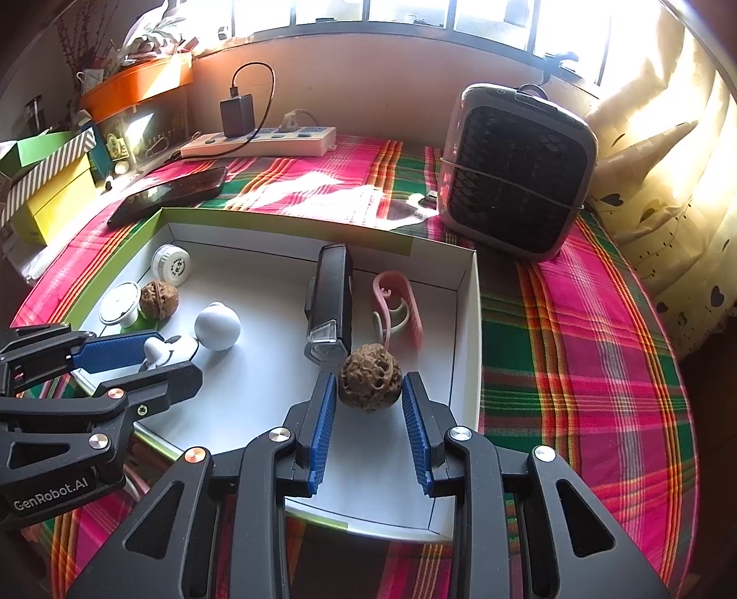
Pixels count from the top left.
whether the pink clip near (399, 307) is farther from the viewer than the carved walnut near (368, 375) yes
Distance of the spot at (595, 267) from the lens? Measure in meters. Depth: 0.233 m.
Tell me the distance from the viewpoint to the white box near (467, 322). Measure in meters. That's 0.141 m.
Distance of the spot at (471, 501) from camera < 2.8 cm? no
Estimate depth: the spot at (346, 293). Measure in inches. That's 5.7 in.
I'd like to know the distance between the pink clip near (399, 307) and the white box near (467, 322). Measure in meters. Looks like 0.038 m.
